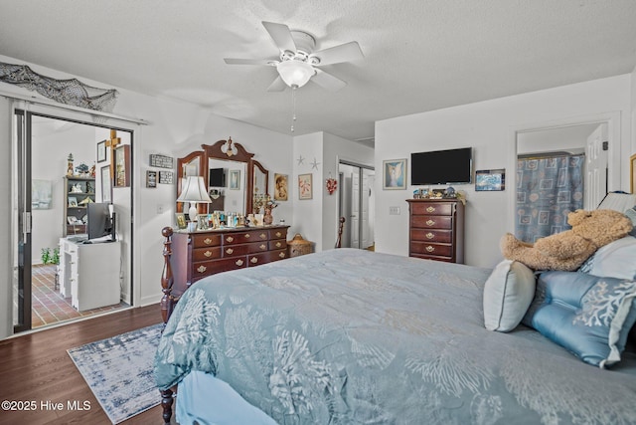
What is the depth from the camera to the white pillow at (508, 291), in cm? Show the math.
Opposite edges: (508, 259), (508, 332)
Real size across the line of sight ≈ 25.3 cm
Size in pixels = 332 - 259 = 73 px
Focal length ≈ 300 px
Depth = focal length × real size / size in pixels = 300 × 25.3 / 73 = 104.0 cm
